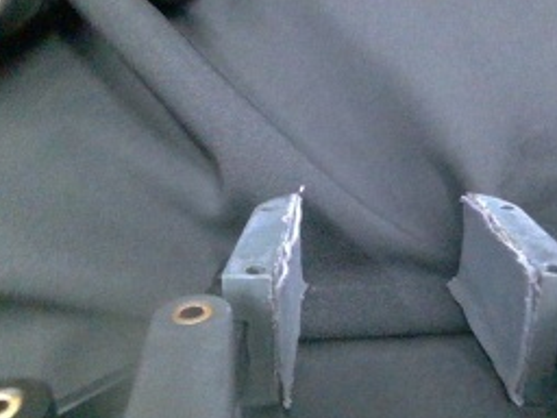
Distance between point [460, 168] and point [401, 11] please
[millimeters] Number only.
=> 61
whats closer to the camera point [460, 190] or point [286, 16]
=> point [460, 190]
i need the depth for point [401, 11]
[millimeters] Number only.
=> 141
